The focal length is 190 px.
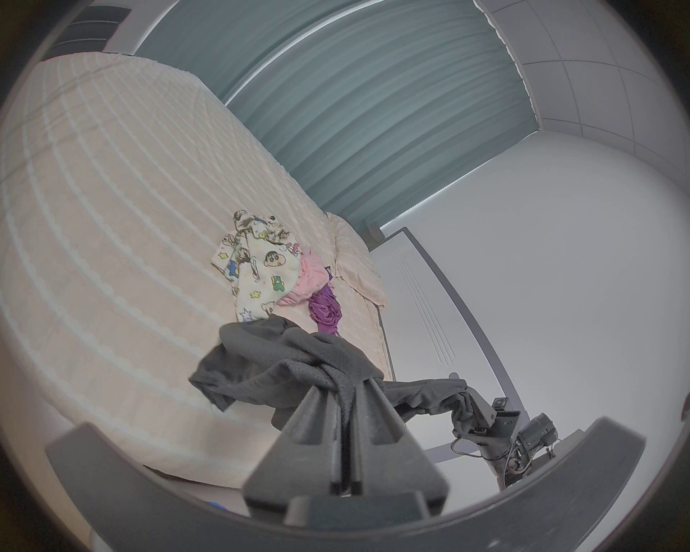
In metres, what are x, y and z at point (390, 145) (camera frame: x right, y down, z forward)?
(0.392, -1.104, 1.354)

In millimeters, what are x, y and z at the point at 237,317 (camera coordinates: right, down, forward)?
(-219, 87, 348)

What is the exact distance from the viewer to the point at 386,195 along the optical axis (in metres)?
1.66

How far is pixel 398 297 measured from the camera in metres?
1.06

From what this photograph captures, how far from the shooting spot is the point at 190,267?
304 mm

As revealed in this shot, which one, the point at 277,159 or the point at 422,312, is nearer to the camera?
the point at 422,312

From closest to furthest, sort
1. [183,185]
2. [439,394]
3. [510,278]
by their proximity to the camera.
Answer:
[439,394]
[183,185]
[510,278]

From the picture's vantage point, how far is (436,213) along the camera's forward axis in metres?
1.41

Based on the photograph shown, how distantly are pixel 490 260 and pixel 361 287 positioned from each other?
28.24 inches

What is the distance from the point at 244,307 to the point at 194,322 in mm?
100

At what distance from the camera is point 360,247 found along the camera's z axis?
1330 millimetres

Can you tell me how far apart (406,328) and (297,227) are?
2.372 feet

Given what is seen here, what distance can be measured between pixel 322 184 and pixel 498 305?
5.084ft

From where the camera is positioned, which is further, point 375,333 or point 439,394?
point 375,333

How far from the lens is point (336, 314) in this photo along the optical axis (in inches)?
24.39

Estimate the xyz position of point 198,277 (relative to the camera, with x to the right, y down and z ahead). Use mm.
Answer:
(-288, 3, 312)

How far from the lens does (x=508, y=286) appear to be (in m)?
0.68

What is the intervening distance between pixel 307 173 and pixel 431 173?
113.2cm

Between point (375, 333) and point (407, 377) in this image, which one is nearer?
point (407, 377)

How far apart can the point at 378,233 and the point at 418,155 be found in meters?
0.81

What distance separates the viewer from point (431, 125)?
123.8 centimetres

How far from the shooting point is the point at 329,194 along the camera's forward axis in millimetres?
1616

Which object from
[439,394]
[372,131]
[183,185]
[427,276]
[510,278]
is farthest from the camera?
[372,131]
